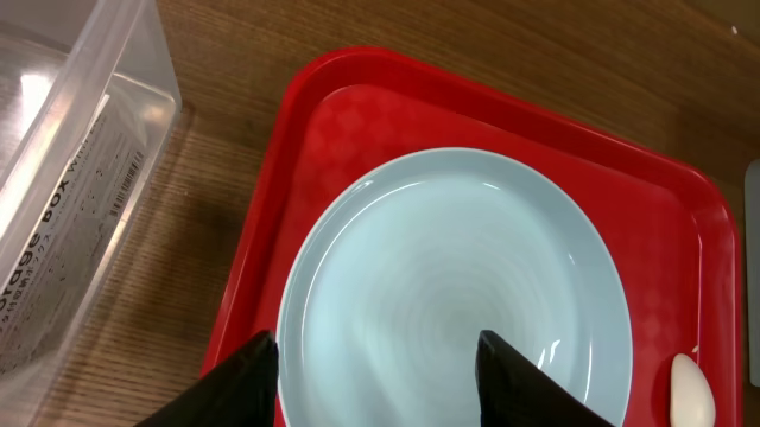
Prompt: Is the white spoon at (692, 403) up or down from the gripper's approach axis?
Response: down

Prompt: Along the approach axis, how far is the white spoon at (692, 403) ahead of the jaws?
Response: 8.3 centimeters

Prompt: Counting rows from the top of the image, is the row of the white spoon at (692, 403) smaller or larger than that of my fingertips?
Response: larger

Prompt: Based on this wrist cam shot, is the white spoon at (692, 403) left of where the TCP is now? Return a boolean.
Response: false

